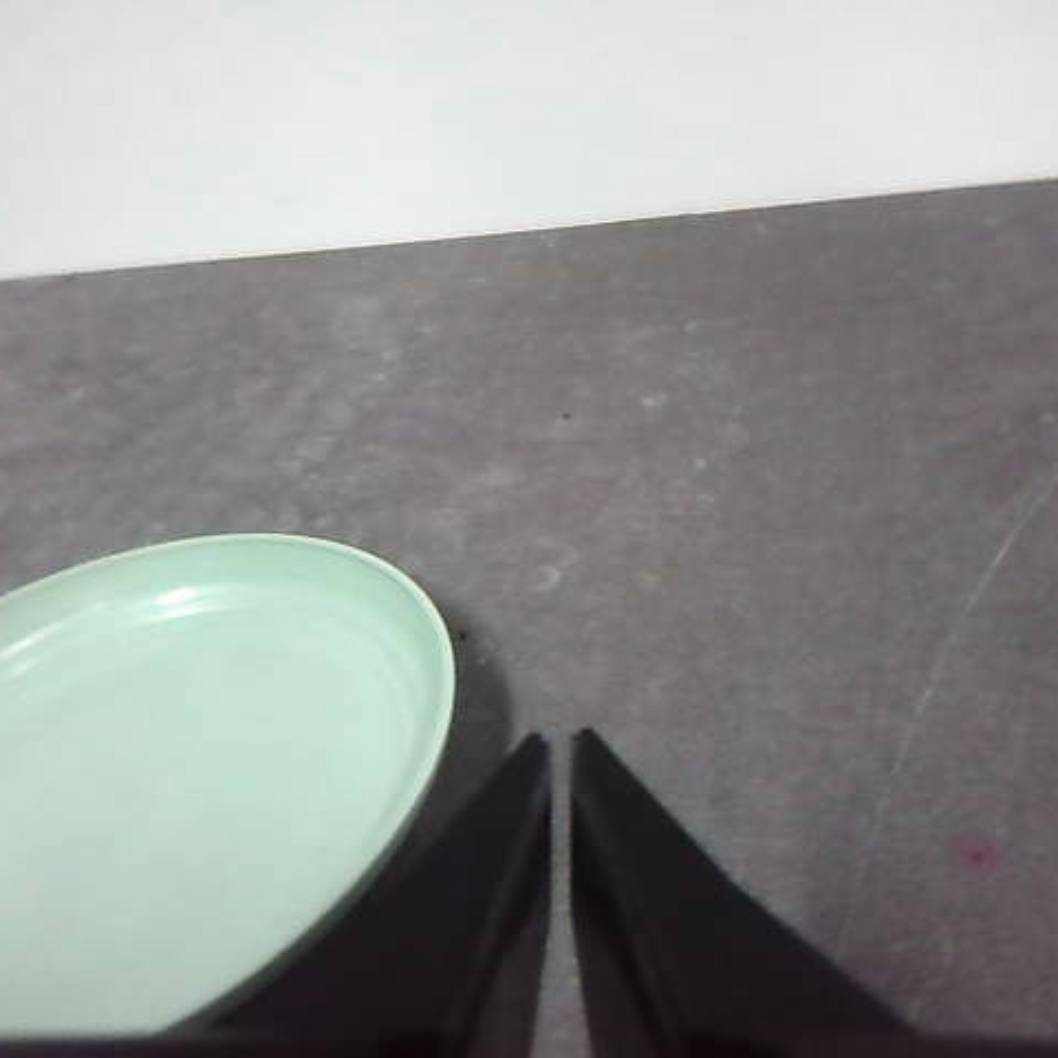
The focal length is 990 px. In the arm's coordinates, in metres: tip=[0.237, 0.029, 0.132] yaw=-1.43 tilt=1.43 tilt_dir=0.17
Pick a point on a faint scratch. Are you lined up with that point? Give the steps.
Faint scratch: pixel (990, 567)
Where the gripper would land if lowered vertically: below the image
Gap right in the image ≈ 0.123 m
Gap up in the image ≈ 0.188 m
Image right, in the arm's axes = (cos(yaw), sin(yaw)) = (cos(-1.43), sin(-1.43)) = (0.140, -0.990)
Image up, in the arm's axes = (-sin(yaw), cos(yaw)) = (0.990, 0.140)
Move = gap right × image right + gap up × image up = 0.123 × (0.140, -0.990) + 0.188 × (0.990, 0.140) = (0.203, -0.095) m
Goal = tip + move = (0.237, 0.029) + (0.203, -0.095) = (0.440, -0.066) m
Distance to move = √(0.203² + (-0.095)²) = 0.224 m
Lined up (within 0.02 m)? 0.224 ≥ 0.02, so no
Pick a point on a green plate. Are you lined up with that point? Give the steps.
Green plate: pixel (117, 772)
Where the gripper would land if lowered vertically: below the image
Gap right in the image ≈ -0.156 m
Gap up in the image ≈ 0.134 m
Image right, in the arm's axes = (cos(yaw), sin(yaw)) = (cos(-1.43), sin(-1.43)) = (0.140, -0.990)
Image up, in the arm's axes = (-sin(yaw), cos(yaw)) = (0.990, 0.140)
Move = gap right × image right + gap up × image up = -0.156 × (0.140, -0.990) + 0.134 × (0.990, 0.140) = (0.111, 0.173) m
Goal = tip + move = (0.237, 0.029) + (0.111, 0.173) = (0.348, 0.202) m
Distance to move = √(0.111² + 0.173²) = 0.206 m
Lined up (within 0.02 m)? 0.206 ≥ 0.02, so no
